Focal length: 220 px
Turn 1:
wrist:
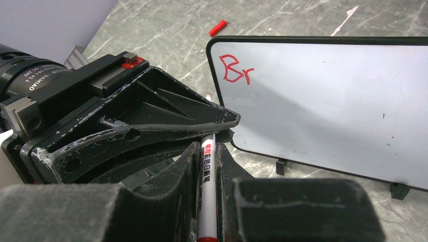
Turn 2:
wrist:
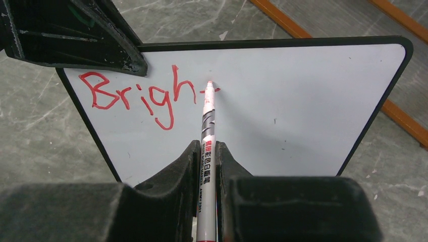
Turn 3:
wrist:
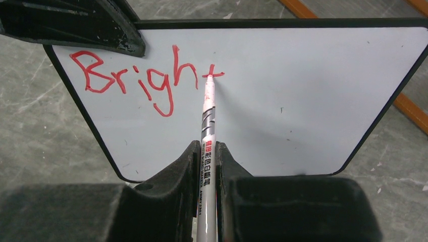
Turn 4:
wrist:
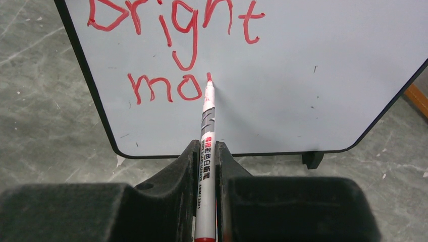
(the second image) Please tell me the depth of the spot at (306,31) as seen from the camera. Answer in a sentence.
It's roughly 38.9 centimeters from the lens.
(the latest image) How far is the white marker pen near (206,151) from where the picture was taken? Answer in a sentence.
The camera is 13.8 centimeters from the white marker pen near (206,151).
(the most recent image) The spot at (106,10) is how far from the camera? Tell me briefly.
Looks like 14.4 centimeters.
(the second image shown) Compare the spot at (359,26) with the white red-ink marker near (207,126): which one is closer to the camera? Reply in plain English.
The white red-ink marker near (207,126), by the look of it.
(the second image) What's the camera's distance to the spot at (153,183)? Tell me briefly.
8.3 centimeters from the camera.
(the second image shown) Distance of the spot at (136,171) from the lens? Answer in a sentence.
Its depth is about 26.9 centimeters.
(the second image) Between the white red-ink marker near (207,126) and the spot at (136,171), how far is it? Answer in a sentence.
It's about 16.0 centimeters.
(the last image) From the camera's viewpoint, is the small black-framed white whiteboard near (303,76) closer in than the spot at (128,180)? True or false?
True
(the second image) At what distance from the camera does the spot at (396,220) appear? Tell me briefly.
33.1 centimeters.
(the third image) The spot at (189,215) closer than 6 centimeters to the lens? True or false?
False
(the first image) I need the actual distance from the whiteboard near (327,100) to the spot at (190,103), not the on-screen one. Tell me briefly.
Approximately 15.6 centimeters.
